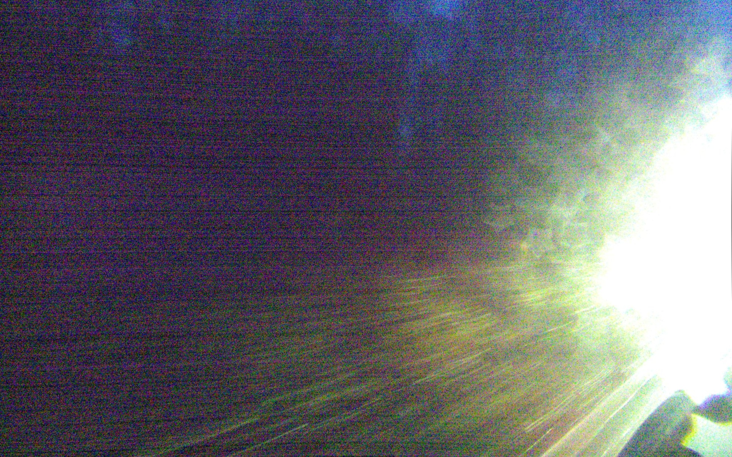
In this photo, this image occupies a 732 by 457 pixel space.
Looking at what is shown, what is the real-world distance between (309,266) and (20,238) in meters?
2.43

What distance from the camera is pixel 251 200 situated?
5.72 m

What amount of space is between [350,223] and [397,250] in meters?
0.79

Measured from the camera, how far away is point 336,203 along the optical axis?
6.51 metres

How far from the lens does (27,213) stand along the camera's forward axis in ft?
11.5

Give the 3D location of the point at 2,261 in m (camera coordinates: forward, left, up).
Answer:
(2.80, 2.65, -0.26)

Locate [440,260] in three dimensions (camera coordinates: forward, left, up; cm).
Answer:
(530, -111, -49)

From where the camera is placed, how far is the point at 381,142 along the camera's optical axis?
811 cm

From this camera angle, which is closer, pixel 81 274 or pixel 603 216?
pixel 81 274

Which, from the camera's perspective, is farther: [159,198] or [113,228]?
[159,198]

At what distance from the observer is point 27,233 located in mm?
3130

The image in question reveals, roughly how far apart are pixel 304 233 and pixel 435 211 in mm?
3804

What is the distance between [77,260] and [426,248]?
4.07m

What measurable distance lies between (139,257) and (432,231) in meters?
4.27

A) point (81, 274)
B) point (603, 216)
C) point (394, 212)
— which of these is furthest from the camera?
point (603, 216)

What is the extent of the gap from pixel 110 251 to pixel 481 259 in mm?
4833

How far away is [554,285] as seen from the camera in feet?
20.0

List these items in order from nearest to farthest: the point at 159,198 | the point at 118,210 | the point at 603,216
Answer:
the point at 118,210 → the point at 159,198 → the point at 603,216

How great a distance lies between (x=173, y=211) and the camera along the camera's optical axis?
4307 mm

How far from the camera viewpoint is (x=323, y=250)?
14.5 feet

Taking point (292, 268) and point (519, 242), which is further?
point (519, 242)

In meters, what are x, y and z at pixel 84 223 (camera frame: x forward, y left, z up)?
(3.53, 2.58, 0.00)

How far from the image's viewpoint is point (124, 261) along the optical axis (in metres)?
3.26
